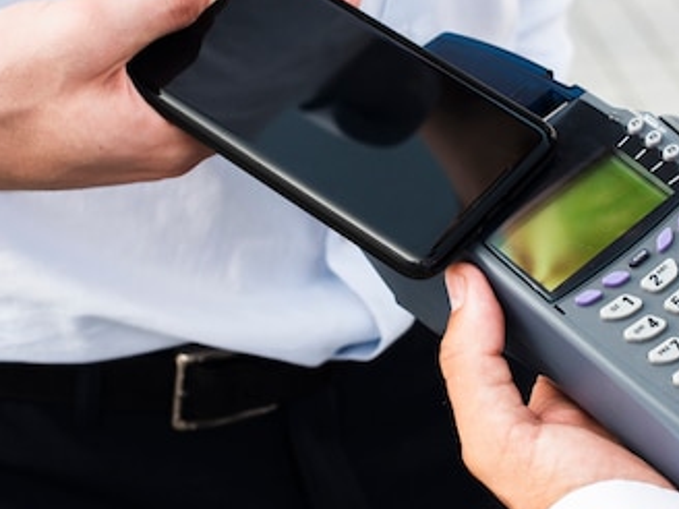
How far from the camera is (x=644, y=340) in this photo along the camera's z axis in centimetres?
64

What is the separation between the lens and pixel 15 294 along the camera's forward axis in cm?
76

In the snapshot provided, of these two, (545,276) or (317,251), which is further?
(317,251)

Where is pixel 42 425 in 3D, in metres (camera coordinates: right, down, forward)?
(-0.16, 0.09, 0.79)

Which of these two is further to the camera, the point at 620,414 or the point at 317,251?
the point at 317,251

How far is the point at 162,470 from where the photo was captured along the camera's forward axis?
0.81 m

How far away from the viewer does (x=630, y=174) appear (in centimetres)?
70

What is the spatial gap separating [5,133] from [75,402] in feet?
0.59

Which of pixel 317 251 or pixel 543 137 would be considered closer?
pixel 543 137

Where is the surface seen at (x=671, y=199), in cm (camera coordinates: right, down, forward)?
(16, -3, 69)

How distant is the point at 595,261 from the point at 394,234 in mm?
94

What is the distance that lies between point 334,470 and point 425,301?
182 mm

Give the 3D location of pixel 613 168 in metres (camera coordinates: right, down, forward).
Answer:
(0.13, -0.04, 0.70)

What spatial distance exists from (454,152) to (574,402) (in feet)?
0.44

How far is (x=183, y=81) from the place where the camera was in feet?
2.24

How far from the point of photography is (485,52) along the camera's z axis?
0.74 meters

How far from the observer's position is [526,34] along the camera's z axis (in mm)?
938

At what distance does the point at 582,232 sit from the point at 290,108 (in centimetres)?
15

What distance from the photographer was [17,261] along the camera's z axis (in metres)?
0.76

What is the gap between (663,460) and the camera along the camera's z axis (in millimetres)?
616

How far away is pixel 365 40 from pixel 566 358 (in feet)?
0.63
